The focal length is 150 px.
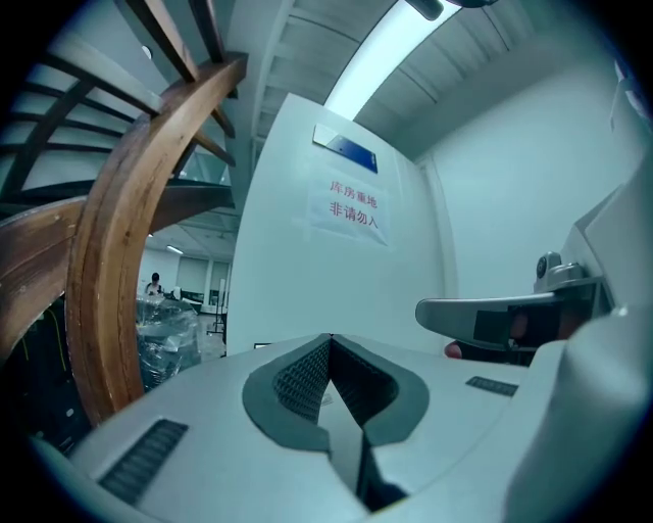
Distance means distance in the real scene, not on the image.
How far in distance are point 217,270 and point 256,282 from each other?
388.1cm

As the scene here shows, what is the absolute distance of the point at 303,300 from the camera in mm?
341

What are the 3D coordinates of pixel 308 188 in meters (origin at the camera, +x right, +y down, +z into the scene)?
(-0.054, -0.194, 0.392)

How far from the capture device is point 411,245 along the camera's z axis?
56.8cm

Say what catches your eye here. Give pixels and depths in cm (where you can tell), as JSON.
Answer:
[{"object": "paper notice", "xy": [354, 209], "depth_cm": 45.3}, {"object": "white door", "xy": [292, 285], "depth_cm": 33.5}, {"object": "ceiling light", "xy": [377, 61]}]

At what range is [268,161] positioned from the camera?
0.35 meters

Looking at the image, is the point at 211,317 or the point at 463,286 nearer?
the point at 463,286

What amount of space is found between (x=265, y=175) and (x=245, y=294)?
0.29 meters

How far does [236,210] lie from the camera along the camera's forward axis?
203.5 cm

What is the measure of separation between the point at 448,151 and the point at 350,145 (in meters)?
0.67

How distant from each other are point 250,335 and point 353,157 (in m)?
0.62

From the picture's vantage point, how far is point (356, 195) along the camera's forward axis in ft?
1.54

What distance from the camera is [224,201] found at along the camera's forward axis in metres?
1.40

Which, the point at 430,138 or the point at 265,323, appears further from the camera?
the point at 430,138

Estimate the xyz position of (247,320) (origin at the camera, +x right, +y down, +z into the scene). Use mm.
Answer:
(-164, 122, 280)

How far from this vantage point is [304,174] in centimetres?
39.3

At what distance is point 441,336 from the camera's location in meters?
0.60

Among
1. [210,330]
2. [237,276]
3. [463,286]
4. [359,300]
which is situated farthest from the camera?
[210,330]
